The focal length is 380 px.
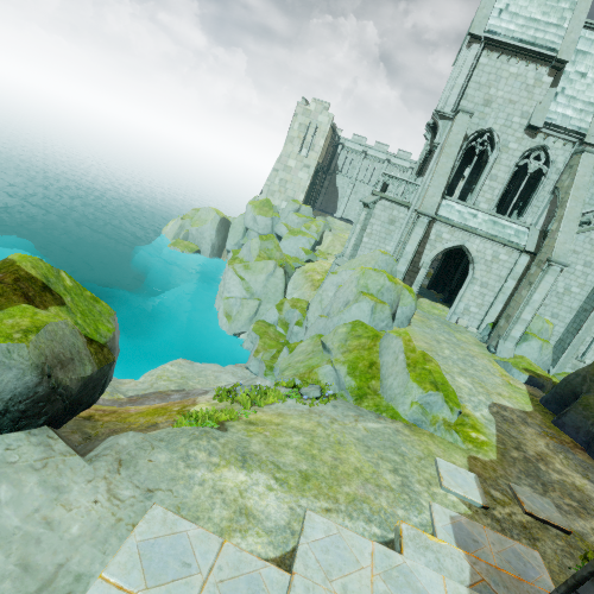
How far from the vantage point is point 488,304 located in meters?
25.1

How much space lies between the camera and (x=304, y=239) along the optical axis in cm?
4491

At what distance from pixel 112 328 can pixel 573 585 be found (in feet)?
26.8

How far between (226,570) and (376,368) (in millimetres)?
9031

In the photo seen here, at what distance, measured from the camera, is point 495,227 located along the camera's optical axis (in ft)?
79.2

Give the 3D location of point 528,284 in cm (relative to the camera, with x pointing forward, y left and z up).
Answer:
(2144, -1254, 64)

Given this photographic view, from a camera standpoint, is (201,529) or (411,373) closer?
(201,529)

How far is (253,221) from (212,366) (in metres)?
28.9

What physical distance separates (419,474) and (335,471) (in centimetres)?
221

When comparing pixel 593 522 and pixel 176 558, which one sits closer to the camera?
pixel 176 558

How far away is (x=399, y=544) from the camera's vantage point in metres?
6.53

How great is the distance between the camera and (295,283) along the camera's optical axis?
106 ft

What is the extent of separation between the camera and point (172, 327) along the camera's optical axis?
98.1 feet

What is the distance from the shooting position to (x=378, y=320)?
1651 cm

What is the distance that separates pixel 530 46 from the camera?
22.0 m

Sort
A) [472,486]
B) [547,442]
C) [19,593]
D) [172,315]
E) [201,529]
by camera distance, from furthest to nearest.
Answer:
[172,315]
[547,442]
[472,486]
[201,529]
[19,593]

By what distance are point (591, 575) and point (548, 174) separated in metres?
24.6

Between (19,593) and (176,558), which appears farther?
(176,558)

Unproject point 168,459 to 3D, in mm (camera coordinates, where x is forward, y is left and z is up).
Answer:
(6352, 2226, -2797)

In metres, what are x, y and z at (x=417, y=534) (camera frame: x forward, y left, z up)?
(6.62, -2.09, -4.14)

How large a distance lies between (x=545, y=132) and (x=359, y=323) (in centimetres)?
1779

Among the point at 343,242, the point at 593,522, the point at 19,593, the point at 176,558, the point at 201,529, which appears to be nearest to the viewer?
the point at 19,593

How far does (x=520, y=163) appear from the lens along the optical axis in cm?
2375
